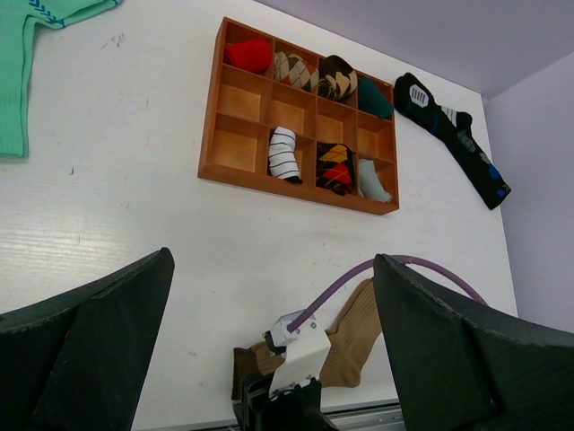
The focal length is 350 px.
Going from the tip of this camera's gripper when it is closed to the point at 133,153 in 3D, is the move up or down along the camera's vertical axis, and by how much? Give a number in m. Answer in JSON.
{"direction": "up", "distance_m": 0.106}

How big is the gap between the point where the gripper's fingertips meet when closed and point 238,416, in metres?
0.360

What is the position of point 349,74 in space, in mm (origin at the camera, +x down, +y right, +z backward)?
(-253, 113, -620)

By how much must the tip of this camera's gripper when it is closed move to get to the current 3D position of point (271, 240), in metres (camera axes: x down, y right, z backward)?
(0.017, -0.017, -0.399)

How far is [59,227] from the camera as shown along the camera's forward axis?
0.427 m

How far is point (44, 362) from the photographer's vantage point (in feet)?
0.235

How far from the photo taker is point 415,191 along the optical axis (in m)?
0.717

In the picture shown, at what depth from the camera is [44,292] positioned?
405 millimetres

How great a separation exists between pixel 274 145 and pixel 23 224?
0.341 m

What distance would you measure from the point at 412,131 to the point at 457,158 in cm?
14.0

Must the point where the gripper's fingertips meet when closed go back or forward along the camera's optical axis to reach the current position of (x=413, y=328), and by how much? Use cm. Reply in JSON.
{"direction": "back", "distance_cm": 4.7}

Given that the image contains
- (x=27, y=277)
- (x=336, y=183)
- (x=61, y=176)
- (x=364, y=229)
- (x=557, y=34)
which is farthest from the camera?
(x=557, y=34)

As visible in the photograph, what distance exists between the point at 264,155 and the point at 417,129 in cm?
40.5

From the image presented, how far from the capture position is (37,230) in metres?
0.416

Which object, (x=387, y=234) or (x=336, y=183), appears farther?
(x=387, y=234)

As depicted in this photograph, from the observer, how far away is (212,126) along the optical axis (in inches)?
19.61

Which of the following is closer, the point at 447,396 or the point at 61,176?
the point at 447,396

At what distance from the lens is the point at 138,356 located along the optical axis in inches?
4.57

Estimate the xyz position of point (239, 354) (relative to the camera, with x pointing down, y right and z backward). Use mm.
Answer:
(186, -62, -477)

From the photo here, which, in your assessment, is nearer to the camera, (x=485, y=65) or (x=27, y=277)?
(x=27, y=277)

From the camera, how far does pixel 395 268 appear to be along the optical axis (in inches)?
4.78

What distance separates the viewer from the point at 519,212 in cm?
82.7

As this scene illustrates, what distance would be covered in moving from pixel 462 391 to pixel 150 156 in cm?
49.6

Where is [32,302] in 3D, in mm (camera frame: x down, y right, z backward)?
(97, -290, -398)

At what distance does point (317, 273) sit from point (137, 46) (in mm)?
446

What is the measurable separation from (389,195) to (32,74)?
559 millimetres

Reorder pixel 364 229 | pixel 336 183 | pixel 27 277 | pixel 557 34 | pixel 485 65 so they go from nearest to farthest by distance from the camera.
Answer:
pixel 27 277 < pixel 336 183 < pixel 364 229 < pixel 557 34 < pixel 485 65
